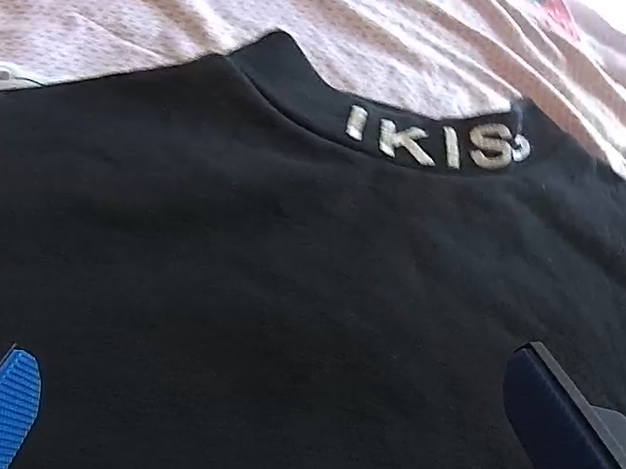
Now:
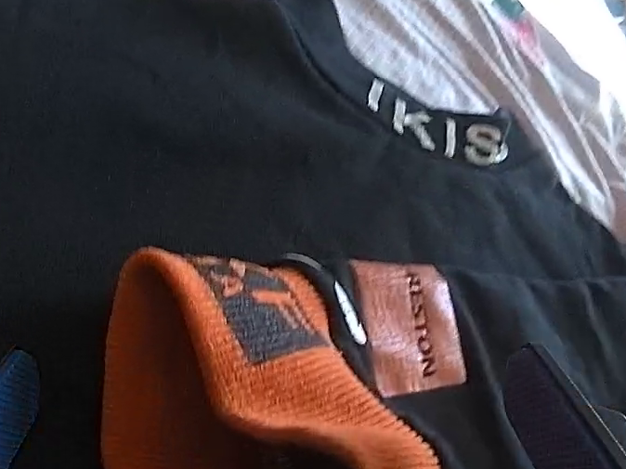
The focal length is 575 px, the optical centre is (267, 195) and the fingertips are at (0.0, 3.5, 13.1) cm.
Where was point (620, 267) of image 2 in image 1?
out of view
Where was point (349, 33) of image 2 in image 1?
[337, 64]
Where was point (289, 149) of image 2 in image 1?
[258, 199]
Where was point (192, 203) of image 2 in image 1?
[159, 272]
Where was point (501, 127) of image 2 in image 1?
[509, 123]
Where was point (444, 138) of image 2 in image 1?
[444, 149]
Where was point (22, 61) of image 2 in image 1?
out of view
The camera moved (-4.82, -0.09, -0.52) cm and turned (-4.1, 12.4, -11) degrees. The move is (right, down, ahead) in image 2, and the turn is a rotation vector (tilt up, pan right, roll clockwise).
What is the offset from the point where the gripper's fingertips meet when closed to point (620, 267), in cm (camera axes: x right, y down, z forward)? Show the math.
Match in image 1: out of view, so can't triangulate
Depth by eye ≈ 28.1 cm
Right of the camera ≈ 20.2 cm
Down from the camera ≈ 4.1 cm
Offset = (right, down, depth) - fingertips = (20.2, 4.1, 28.1) - (0.0, 3.5, 13.1) = (20.2, 0.6, 15.0) cm
Between the fingers? no
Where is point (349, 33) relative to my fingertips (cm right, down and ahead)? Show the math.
Match in image 1: (337, 64)
Lens distortion: small
With the camera's turn undone = (337, 64) rotated by (4.1, -12.4, 11) degrees = (241, 25)
Shift in x = 241 - 349 = -108 px
Pixels from centre = 241 - 267 = -26 px
Depth = (focal length · move right - pixels from centre · move ahead) / shift = (575 · (-4.82) - (-26) · (-0.52)) / (-108) = (-2771.5 - 13.52) / (-108) = -2785.02 / (-108) = 25.8 cm
Right of the camera ≈ 3.8 cm
Down from the camera ≈ -7.5 cm
Offset = (right, down, depth) - fingertips = (3.8, -7.5, 25.8) - (0.0, 3.5, 13.1) = (3.8, -11.0, 12.7) cm
Between the fingers? no
